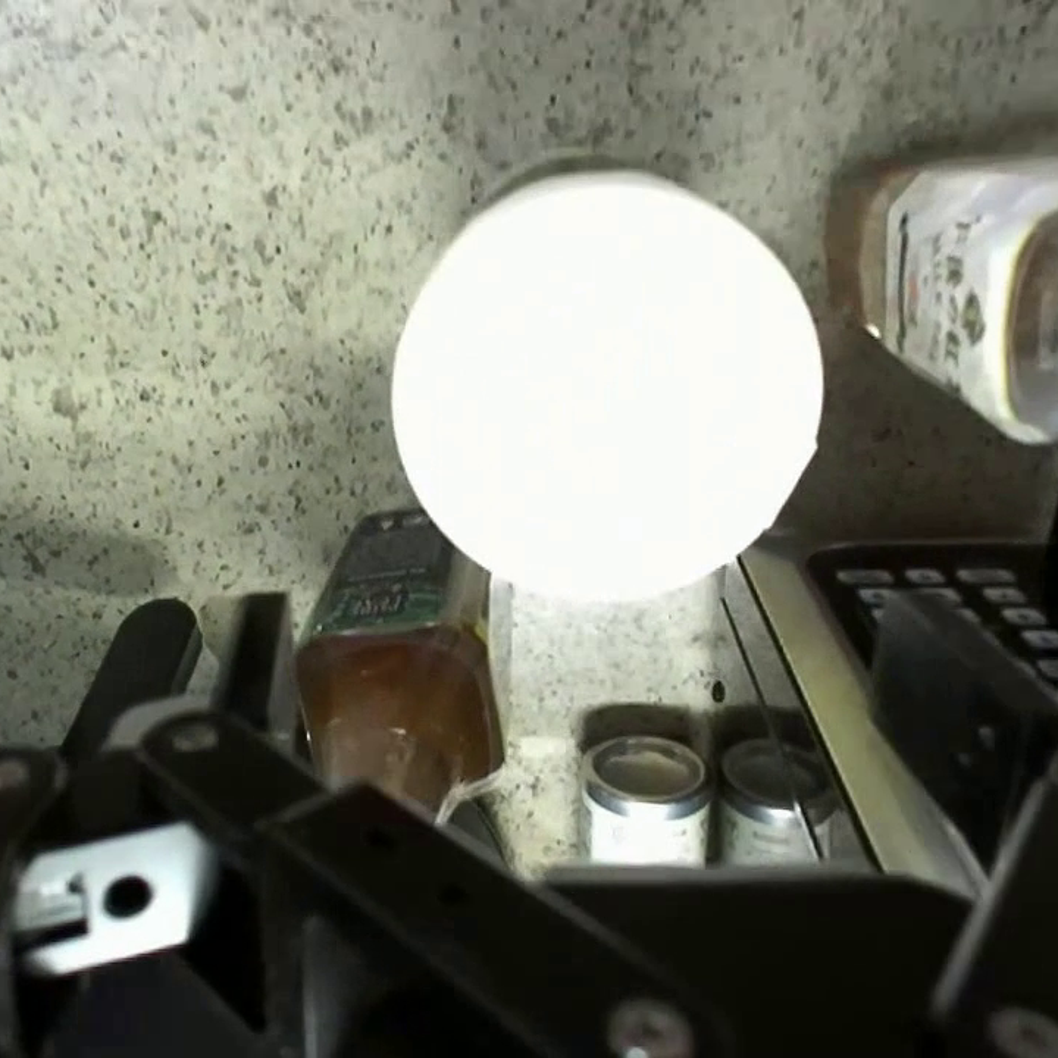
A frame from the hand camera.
Before I do anything, I need to know how wide the white lid at (609,347) is. Use a full sentence.
Answer: The width across the white lid at (609,347) works out to 0.085 meters.
Tell me how far it is between the metal can at (648,788) and the white lid at (609,347). Use a full sentence.
Answer: The real-world distance between the metal can at (648,788) and the white lid at (609,347) is approximately 0.276 meters.
Compare the depth of the metal can at (648,788) and the white lid at (609,347); which is closer to the camera? Use a full sentence.
Answer: Looking at the metal can at (648,788) and the white lid at (609,347), the camera sits closer to the white lid.
